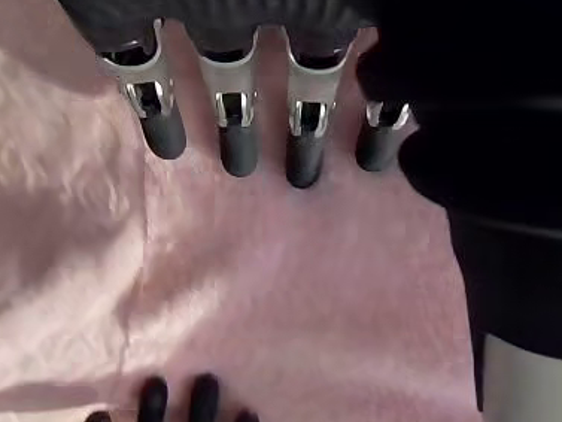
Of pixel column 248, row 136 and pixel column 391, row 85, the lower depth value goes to pixel column 391, row 85.
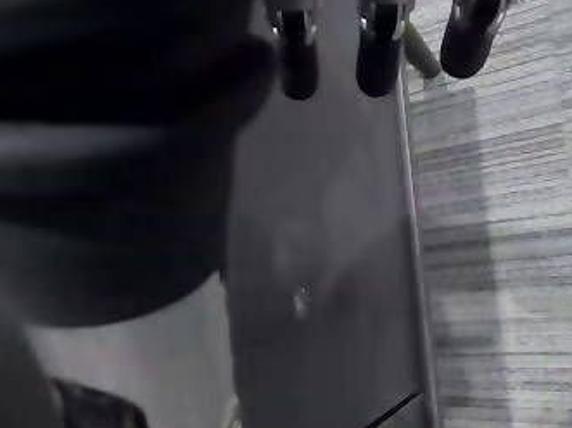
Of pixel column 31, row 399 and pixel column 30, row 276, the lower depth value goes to pixel column 30, row 276.
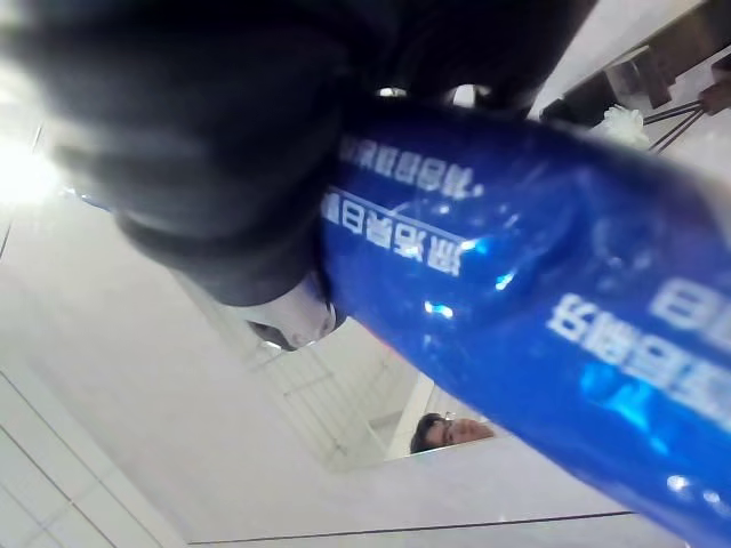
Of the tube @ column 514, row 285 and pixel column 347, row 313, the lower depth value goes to the tube @ column 514, row 285.
